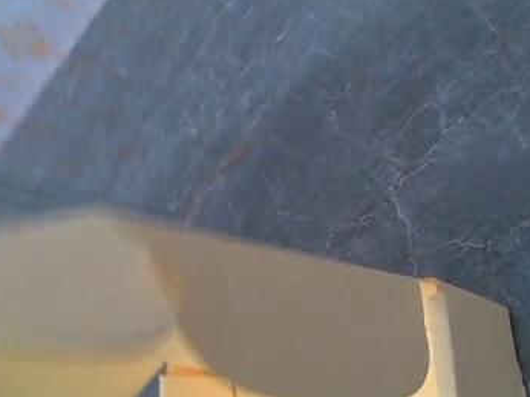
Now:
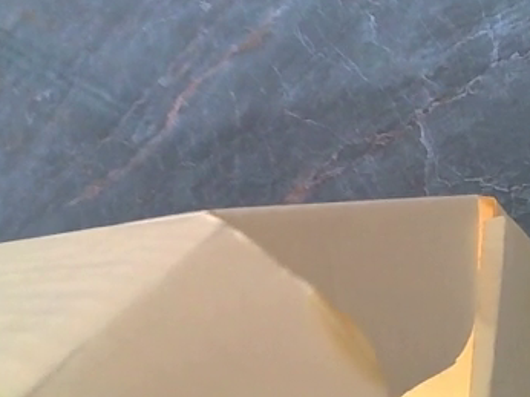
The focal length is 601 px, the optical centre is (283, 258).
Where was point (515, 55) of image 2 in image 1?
[461, 119]
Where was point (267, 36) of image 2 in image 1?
[249, 146]
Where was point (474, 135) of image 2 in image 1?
[442, 200]
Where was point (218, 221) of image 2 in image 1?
moved
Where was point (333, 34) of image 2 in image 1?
[303, 133]
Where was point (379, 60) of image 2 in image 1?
[346, 149]
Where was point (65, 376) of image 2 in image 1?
on the gripper
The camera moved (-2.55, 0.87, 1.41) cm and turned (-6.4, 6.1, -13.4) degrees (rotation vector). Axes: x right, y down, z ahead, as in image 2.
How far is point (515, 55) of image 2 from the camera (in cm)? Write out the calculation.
Same point in image 1: (461, 119)
Lens distortion: small
Corrected for the turn = (461, 119) rotated by (6.4, -6.1, 13.4) degrees = (433, 90)
Shift in x = 433 - 515 = -82 px
Pixels from centre = 433 - 283 = 150 px
Depth = (focal length · move right - pixels from centre · move ahead) / shift = (601 · (-2.55) - 150 · 1.41) / (-82) = (-1532.55 - 211.5) / (-82) = -1744.05 / (-82) = 21.3 cm
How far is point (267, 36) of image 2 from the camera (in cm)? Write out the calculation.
Same point in image 1: (249, 146)
Lens distortion: small
Corrected for the turn = (249, 146) rotated by (6.4, -6.1, 13.4) degrees = (219, 61)
Shift in x = 219 - 267 = -48 px
Pixels from centre = 219 - 283 = -64 px
Depth = (focal length · move right - pixels from centre · move ahead) / shift = (601 · (-2.55) - (-64) · 1.41) / (-48) = (-1532.55 - (-90.24)) / (-48) = -1442.31 / (-48) = 30.0 cm
